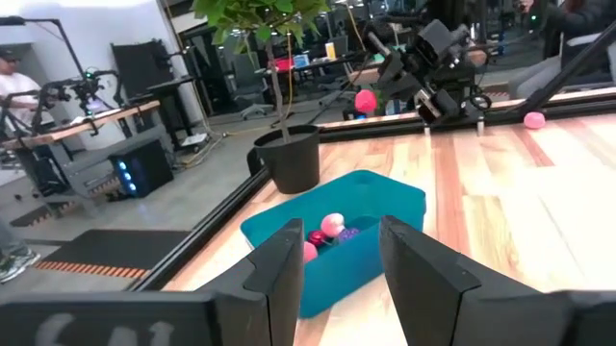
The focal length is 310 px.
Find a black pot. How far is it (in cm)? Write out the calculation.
Pixel: (290, 158)
Edge pixels: (266, 166), (317, 154)
Size in pixels = √((317 - 266)² + (166 - 154)²) = 52 px
True size ≈ 9.5 cm
Depth = focal length × true size / size in pixels = 310 × 9.5 / 52 = 56.6 cm
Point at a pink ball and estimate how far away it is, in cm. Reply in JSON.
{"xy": [533, 119], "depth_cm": 60.8}
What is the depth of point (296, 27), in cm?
48.3
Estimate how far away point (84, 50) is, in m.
3.689
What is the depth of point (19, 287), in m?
2.152
